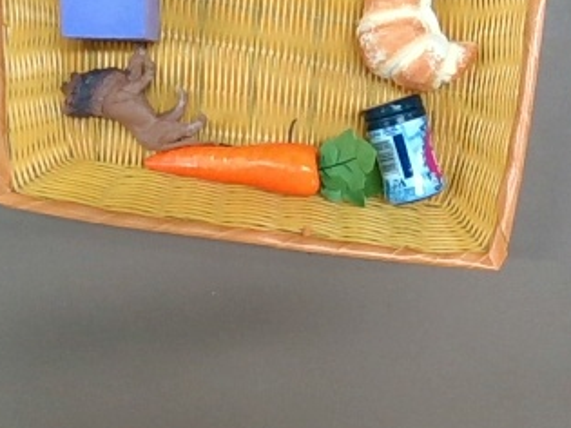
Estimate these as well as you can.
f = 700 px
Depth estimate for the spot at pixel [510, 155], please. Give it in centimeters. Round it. approximately 51 centimeters
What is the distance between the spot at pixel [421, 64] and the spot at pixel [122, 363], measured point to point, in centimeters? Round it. approximately 35 centimeters
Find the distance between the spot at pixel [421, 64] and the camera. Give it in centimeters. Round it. approximately 52 centimeters
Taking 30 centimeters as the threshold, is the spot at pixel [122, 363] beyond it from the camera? yes
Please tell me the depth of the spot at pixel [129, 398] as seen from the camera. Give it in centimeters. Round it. approximately 62 centimeters
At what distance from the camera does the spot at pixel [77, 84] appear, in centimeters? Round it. approximately 56 centimeters
